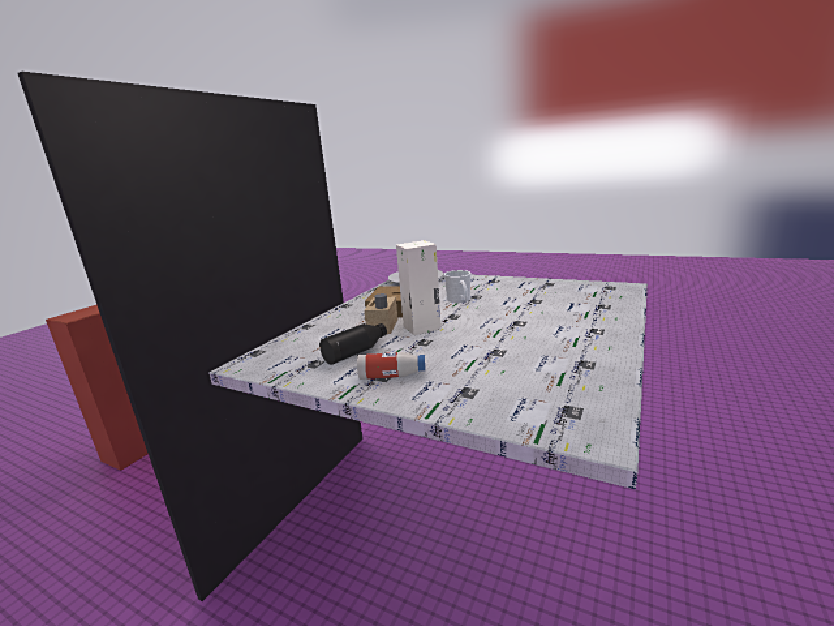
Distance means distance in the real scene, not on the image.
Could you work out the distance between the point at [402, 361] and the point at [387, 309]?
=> Approx. 23 cm.
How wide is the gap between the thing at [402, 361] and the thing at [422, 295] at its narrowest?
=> Approx. 17 cm.
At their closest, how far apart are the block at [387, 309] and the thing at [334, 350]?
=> Approx. 3 cm.
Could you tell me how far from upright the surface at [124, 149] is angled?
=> Approx. 0°.
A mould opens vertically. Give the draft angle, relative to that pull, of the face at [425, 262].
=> Approx. 0°.
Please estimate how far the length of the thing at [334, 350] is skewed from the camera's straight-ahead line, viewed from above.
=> Approx. 48°.
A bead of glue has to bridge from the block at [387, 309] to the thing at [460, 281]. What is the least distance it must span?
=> Approx. 18 cm.
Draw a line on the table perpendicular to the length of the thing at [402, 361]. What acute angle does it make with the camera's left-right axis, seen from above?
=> Approx. 88°.
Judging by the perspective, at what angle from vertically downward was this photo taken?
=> Approx. 71°.
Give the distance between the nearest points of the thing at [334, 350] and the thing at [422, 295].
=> Approx. 7 cm.
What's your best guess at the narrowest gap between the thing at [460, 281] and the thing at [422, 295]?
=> Approx. 13 cm.
